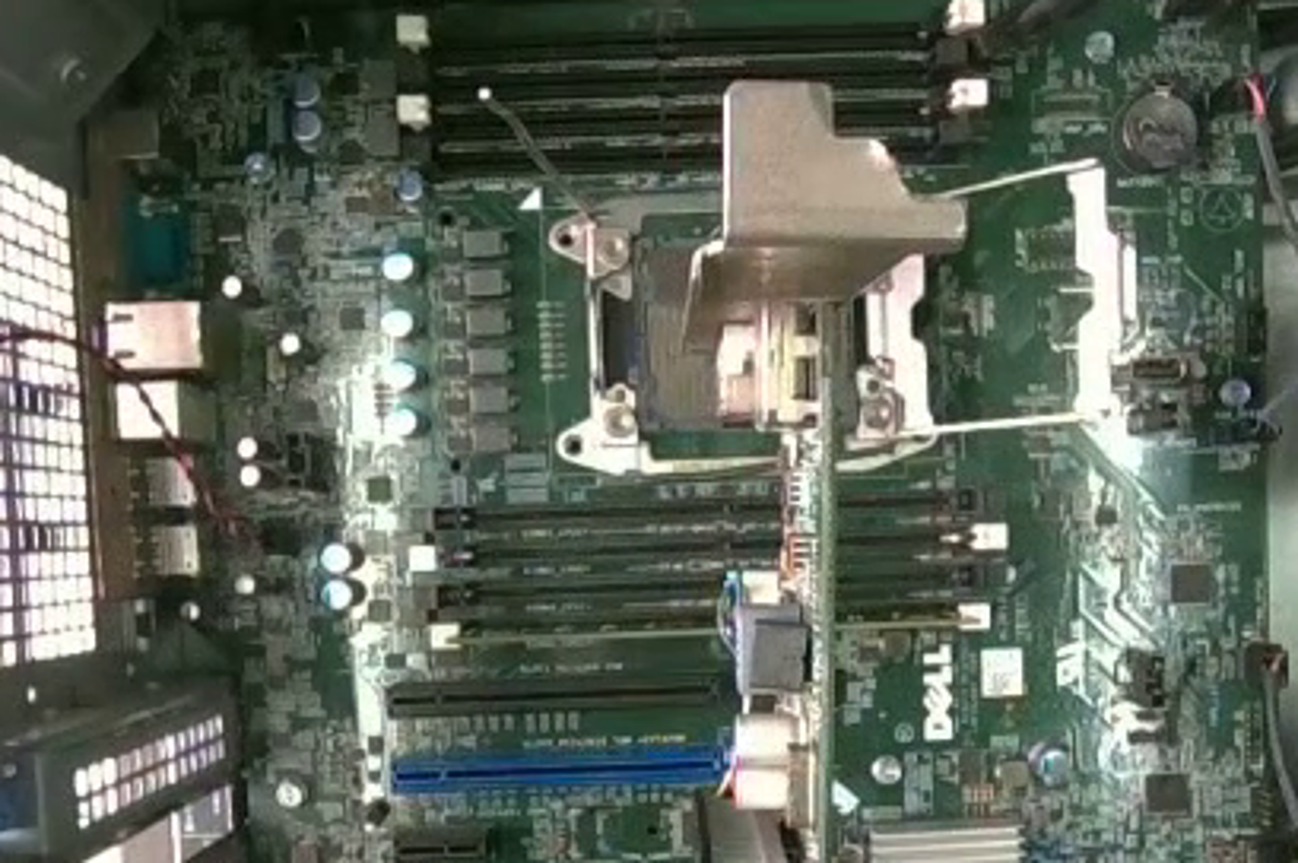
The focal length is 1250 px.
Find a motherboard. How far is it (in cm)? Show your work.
Location: (595, 556)
Endpoints: (209, 550), (1263, 533)
Apparent size = sqrt((1263 - 209)^2 + (550 - 533)^2) = 1054 px
Real size: about 28.9 cm
Depth = focal length * real size / apparent size = 1250 * 28.9 / 1054 = 34.3 cm
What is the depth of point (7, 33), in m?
0.25
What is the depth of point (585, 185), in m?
0.34
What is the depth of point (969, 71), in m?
0.32
